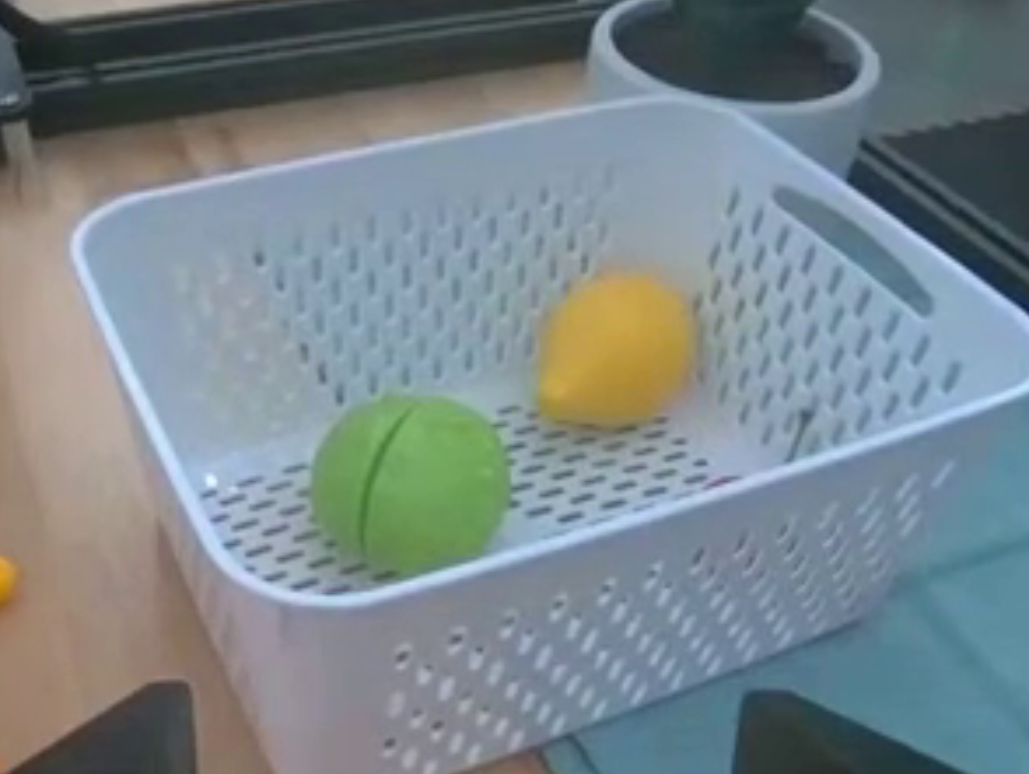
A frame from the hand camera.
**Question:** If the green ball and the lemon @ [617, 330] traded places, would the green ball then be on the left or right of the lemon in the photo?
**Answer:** Right.

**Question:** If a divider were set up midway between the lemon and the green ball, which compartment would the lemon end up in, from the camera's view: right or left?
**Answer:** Right.

